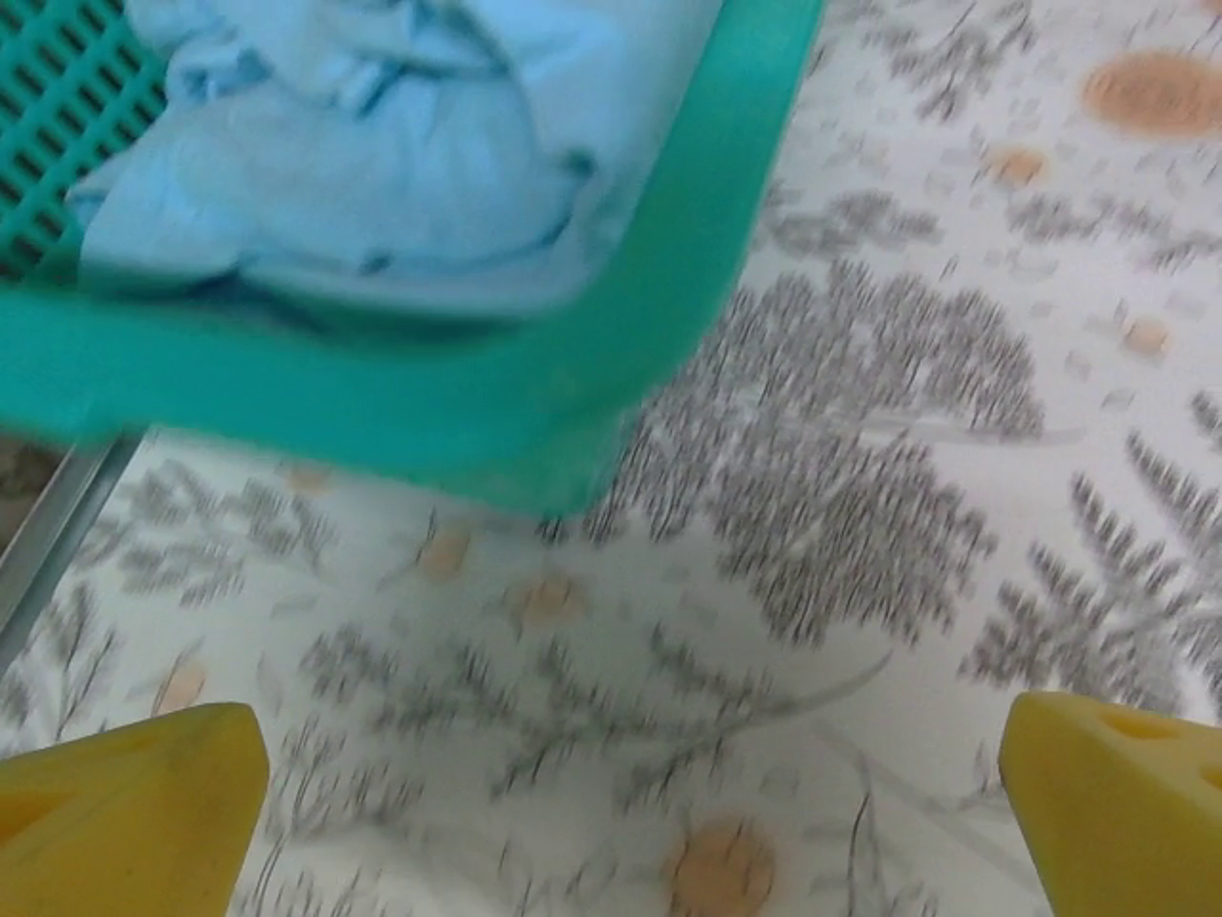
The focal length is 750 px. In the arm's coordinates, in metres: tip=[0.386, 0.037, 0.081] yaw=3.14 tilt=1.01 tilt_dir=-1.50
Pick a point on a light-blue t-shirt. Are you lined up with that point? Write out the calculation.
Light-blue t-shirt: at (382, 153)
Spot straight below the gripper: (670, 800)
Gap right in the image ≈ -0.065 m
Gap up in the image ≈ 0.154 m
Image right, in the arm's axes = (cos(yaw), sin(yaw)) = (cos(3.14), sin(3.14)) = (-1.000, 0.002)
Image up, in the arm's axes = (-sin(yaw), cos(yaw)) = (-0.002, -1.000)
Move = gap right × image right + gap up × image up = -0.065 × (-1.000, 0.002) + 0.154 × (-0.002, -1.000) = (0.065, -0.154) m
Target = tip + move = (0.386, 0.037) + (0.065, -0.154) = (0.451, -0.117) m
Length of the move = √(0.065² + (-0.154)²) = 0.167 m
Lined up (within 0.02 m)? 0.167 ≥ 0.02, so no
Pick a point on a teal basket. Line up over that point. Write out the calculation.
Teal basket: at (478, 402)
Spot straight below the gripper: (670, 800)
Gap right in the image ≈ -0.009 m
Gap up in the image ≈ 0.022 m
Image right, in the arm's axes = (cos(yaw), sin(yaw)) = (cos(3.14), sin(3.14)) = (-1.000, 0.002)
Image up, in the arm's axes = (-sin(yaw), cos(yaw)) = (-0.002, -1.000)
Move = gap right × image right + gap up × image up = -0.009 × (-1.000, 0.002) + 0.022 × (-0.002, -1.000) = (0.009, -0.022) m
Target = tip + move = (0.386, 0.037) + (0.009, -0.022) = (0.395, 0.015) m
Length of the move = √(0.009² + (-0.022)²) = 0.024 m
Already lined up (within 0.02 m)? 0.024 ≥ 0.02, so no
